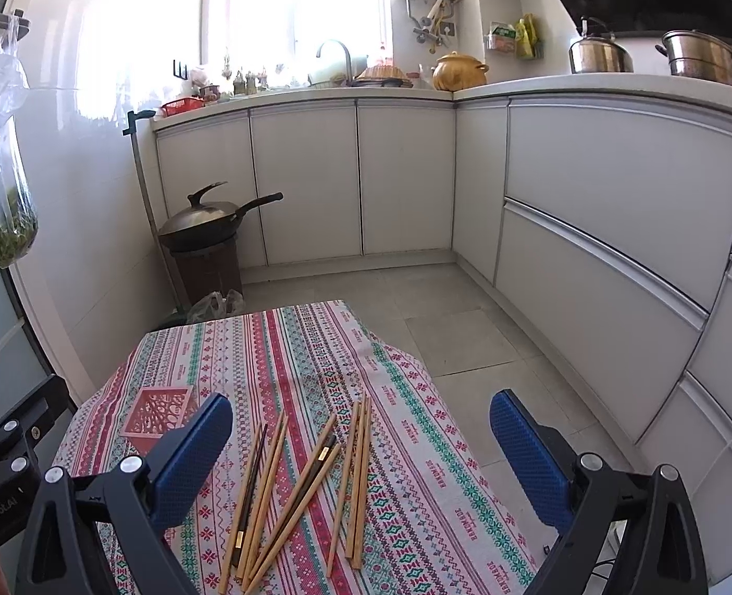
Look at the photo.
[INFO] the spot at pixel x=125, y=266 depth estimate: 0.795 metres
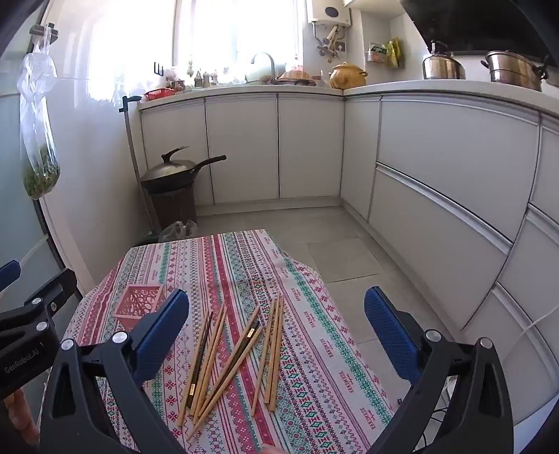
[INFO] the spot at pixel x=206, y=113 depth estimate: 1.041 metres
